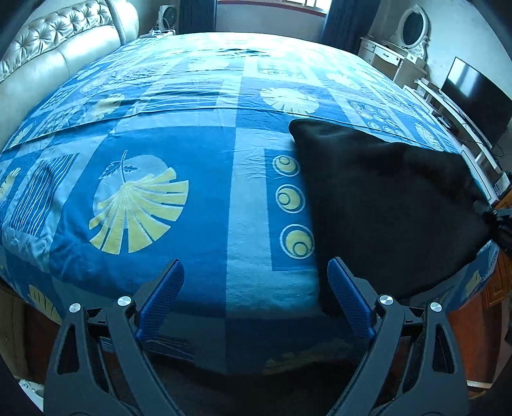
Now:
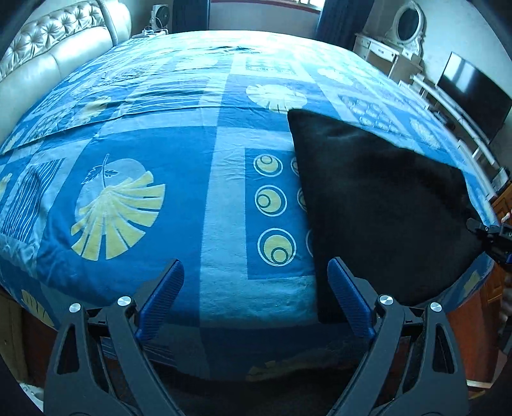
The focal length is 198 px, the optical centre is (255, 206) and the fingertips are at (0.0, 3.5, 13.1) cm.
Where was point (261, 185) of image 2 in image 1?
[281, 184]
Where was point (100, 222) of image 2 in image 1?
[122, 217]
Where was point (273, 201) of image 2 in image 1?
[293, 199]
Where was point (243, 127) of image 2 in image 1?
[261, 129]
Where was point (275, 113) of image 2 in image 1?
[289, 116]
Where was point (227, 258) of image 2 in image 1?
[252, 251]
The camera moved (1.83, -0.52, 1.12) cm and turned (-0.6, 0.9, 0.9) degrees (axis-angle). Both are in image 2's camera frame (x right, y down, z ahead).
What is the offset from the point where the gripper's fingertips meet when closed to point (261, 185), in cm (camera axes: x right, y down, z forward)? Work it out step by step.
Same point in image 1: (281, 184)
Lens distortion: small
With the camera's turn undone = (281, 184) rotated by (0.6, -0.9, -0.9) degrees = (278, 182)
Shift in x = 278 - 261 = 17 px
Pixels from centre = 278 - 255 = 23 px
Depth = (focal length * move right - pixels from centre * move ahead) / shift = (198 * 1.83 - 23 * 1.12) / 17 = (362.34 - 25.76) / 17 = 336.58 / 17 = 19.8 cm
Right of the camera = (x - centre x) * depth / focal length = (261 - 255) * 19.8 / 198 = 0.6 cm
Down from the camera = (y - centre y) * depth / focal length = (185 - 206) * 19.8 / 198 = -2.1 cm
From the fingertips = (right, down, depth) - fingertips = (0.6, -2.1, 19.8) - (0.0, 3.5, 13.1) = (0.6, -5.6, 6.7) cm
Between the fingers? no
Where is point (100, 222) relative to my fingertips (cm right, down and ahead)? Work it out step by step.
Same point in image 1: (122, 217)
Lens distortion: too large to triangulate
Depth: about 15.5 cm
Right of the camera: about -15.8 cm
Down from the camera: about 1.6 cm
From the fingertips = (right, down, depth) - fingertips = (-15.8, 1.6, 15.5) - (0.0, 3.5, 13.1) = (-15.8, -1.9, 2.4) cm
Between the fingers? no
